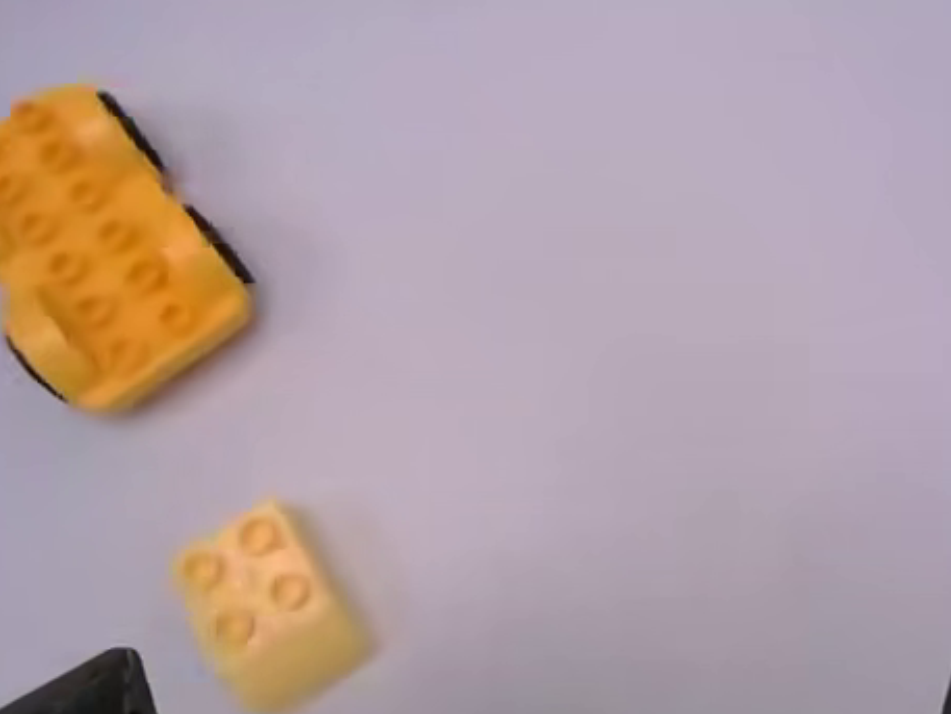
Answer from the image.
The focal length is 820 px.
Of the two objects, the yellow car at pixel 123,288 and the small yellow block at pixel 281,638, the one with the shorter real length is the small yellow block.
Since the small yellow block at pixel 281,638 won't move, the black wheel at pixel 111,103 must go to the right in the image to meet it.
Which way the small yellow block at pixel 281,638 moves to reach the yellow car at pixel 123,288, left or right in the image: left.
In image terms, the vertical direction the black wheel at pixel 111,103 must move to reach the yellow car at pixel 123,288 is down.
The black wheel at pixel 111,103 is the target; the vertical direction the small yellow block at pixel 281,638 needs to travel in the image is up.
